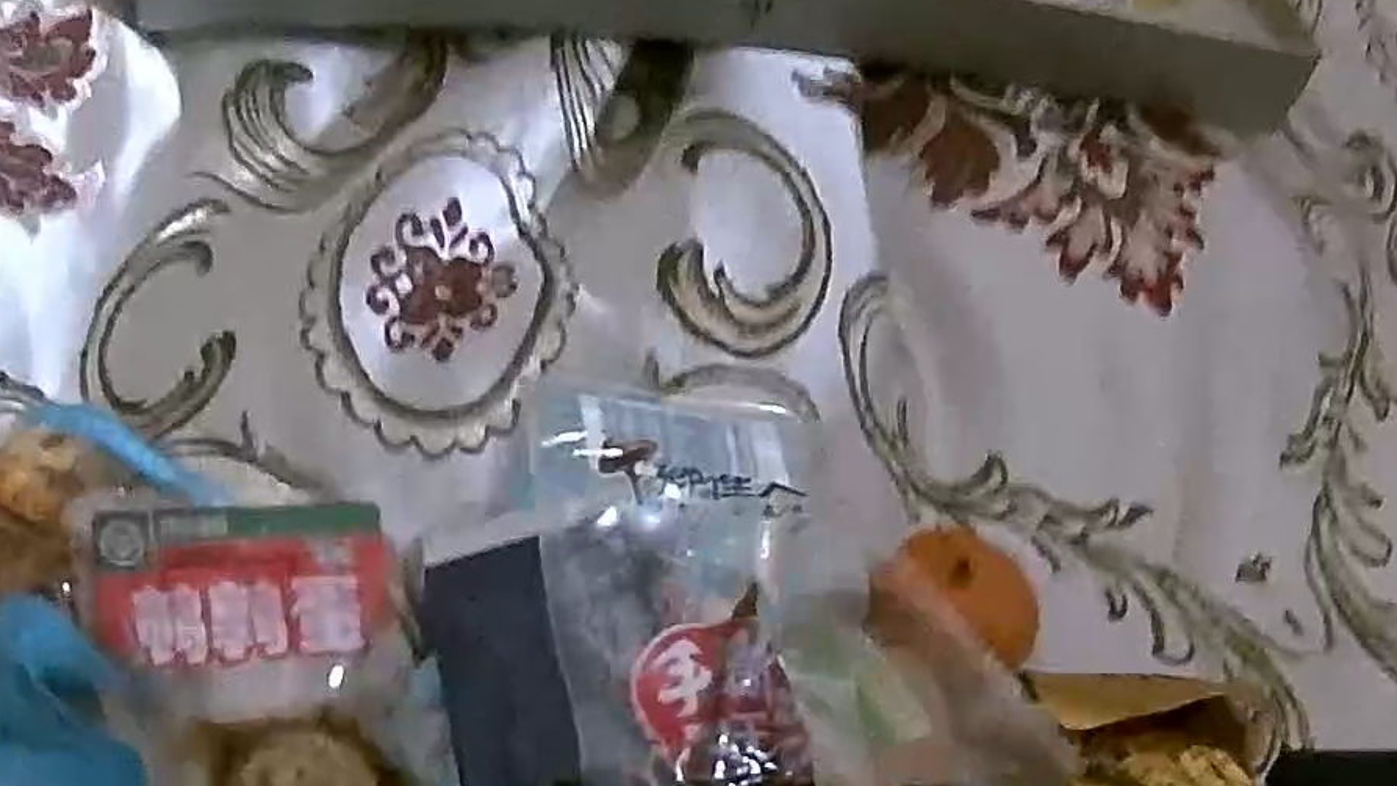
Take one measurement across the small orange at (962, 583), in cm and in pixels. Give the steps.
Physical span ≈ 3.4 cm
Edge pixels: (900, 548), (1037, 625)
Apparent span = √((1037 − 900)² + (625 − 548)²) = 157 px
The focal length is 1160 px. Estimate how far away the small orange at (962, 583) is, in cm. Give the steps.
Depth = focal length × physical span ÷ apparent span = 1160 × 3.4 ÷ 157 = 25.1 cm
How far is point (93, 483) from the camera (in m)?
0.206
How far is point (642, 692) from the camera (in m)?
0.149
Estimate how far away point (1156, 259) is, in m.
0.304
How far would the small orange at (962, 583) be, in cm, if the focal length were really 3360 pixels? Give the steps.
Depth = focal length × physical span ÷ apparent span = 3360 × 3.4 ÷ 157 = 72.8 cm
